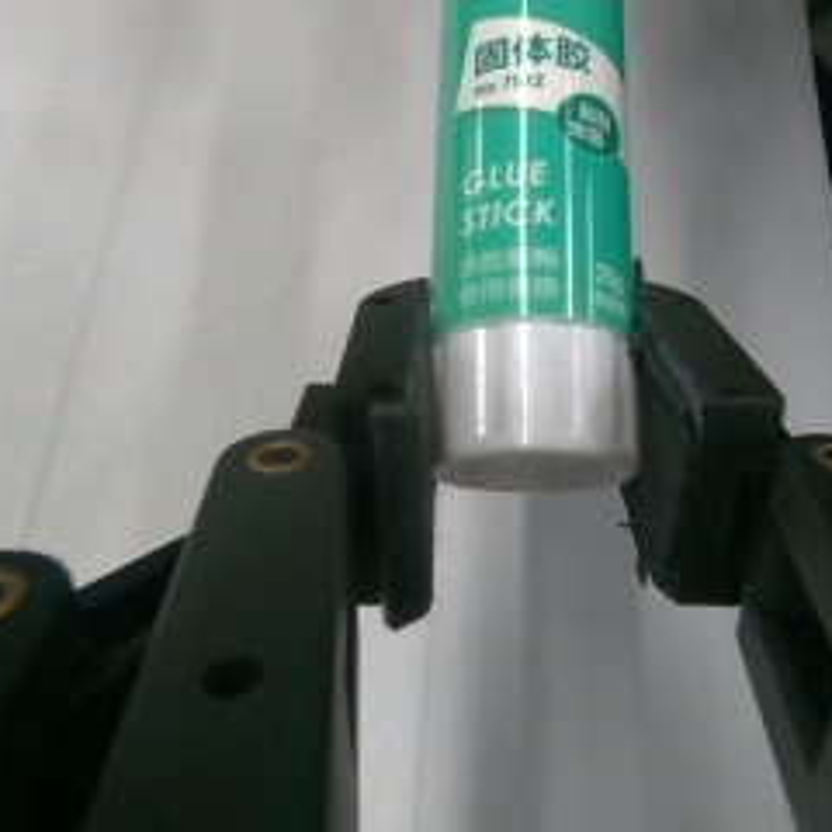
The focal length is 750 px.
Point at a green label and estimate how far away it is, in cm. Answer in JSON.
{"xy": [535, 265], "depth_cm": 10.1}
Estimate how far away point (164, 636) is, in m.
0.057
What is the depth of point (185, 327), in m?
0.186
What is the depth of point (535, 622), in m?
0.168
